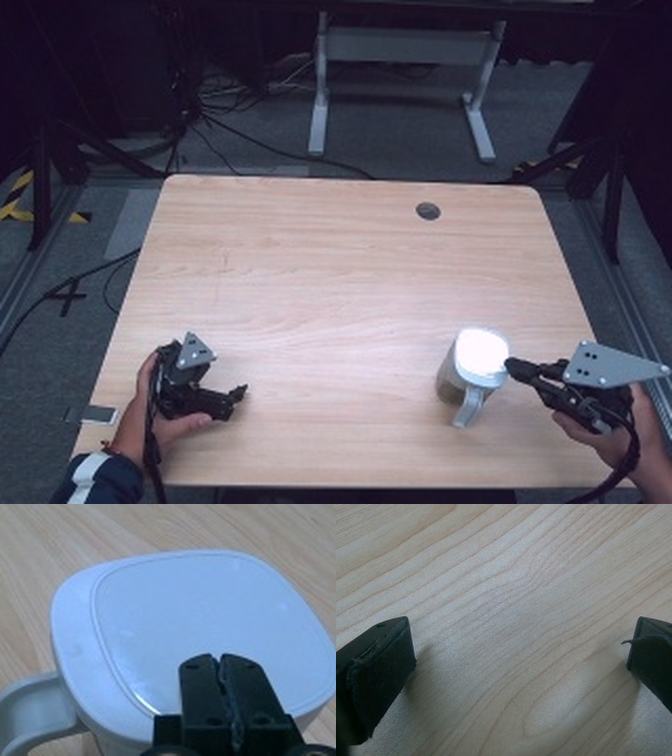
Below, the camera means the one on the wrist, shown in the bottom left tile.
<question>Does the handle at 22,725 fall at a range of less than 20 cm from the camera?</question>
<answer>Yes.</answer>
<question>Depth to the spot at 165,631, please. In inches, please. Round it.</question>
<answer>5 in.</answer>
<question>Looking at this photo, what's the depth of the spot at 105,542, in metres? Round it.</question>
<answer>0.34 m.</answer>
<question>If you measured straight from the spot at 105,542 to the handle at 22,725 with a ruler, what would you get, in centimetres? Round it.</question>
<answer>22 cm.</answer>
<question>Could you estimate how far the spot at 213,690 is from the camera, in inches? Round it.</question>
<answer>4 in.</answer>
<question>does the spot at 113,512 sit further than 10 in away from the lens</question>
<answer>Yes.</answer>
